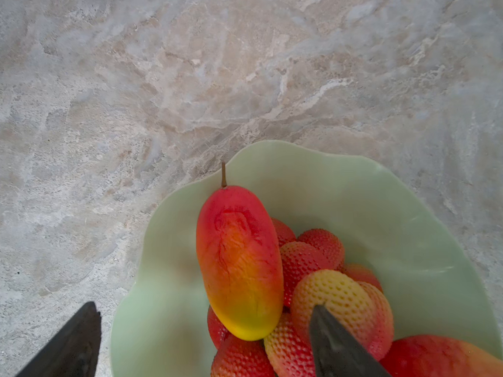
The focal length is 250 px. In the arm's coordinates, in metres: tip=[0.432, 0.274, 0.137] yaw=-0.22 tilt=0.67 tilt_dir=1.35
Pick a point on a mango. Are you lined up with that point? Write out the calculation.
Mango: at (239, 266)
Where the gripper would land if lowered vertically: (217, 290)
Gap right in the picture ≈ 0.011 m
Gap up in the picture ≈ 0.012 m
Picture right, in the arm's axes = (cos(yaw), sin(yaw)) = (cos(-0.22), sin(-0.22)) = (0.976, -0.218)
Picture up, in the arm's axes = (-sin(yaw), cos(yaw)) = (0.218, 0.976)
Move = gap right × picture right + gap up × picture up = 0.011 × (0.976, -0.218) + 0.012 × (0.218, 0.976) = (0.013, 0.009) m
New position = tip + move = (0.432, 0.274) + (0.013, 0.009) = (0.445, 0.283) m
Length of the move = √(0.013² + 0.009²) = 0.016 m
Lined up (within 0.02 m)? 0.016 < 0.02, so yes
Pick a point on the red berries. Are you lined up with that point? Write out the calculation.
Red berries: at (333, 296)
Where the gripper would land if lowered vertically: (217, 290)
Gap right in the picture ≈ 0.055 m
Gap up in the picture ≈ -0.001 m
Picture right, in the arm's axes = (cos(yaw), sin(yaw)) = (cos(-0.22), sin(-0.22)) = (0.976, -0.218)
Picture up, in the arm's axes = (-sin(yaw), cos(yaw)) = (0.218, 0.976)
Move = gap right × picture right + gap up × picture up = 0.055 × (0.976, -0.218) + (-0.001) × (0.218, 0.976) = (0.053, -0.013) m
New position = tip + move = (0.432, 0.274) + (0.053, -0.013) = (0.485, 0.261) m
Length of the move = √(0.053² + (-0.013)²) = 0.055 m
Lined up (within 0.02 m)? 0.055 ≥ 0.02, so no
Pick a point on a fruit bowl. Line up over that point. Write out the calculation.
Fruit bowl: at (368, 200)
Where the gripper would land if lowered vertically: (217, 290)
Gap right in the picture ≈ 0.104 m
Gap up in the picture ≈ 0.046 m
Picture right, in the arm's axes = (cos(yaw), sin(yaw)) = (cos(-0.22), sin(-0.22)) = (0.976, -0.218)
Picture up, in the arm's axes = (-sin(yaw), cos(yaw)) = (0.218, 0.976)
Move = gap right × picture right + gap up × picture up = 0.104 × (0.976, -0.218) + 0.046 × (0.218, 0.976) = (0.112, 0.022) m
New position = tip + move = (0.432, 0.274) + (0.112, 0.022) = (0.544, 0.296) m
Length of the move = √(0.112² + 0.022²) = 0.114 m
Lined up already (within 0.02 m)? 0.114 ≥ 0.02, so no
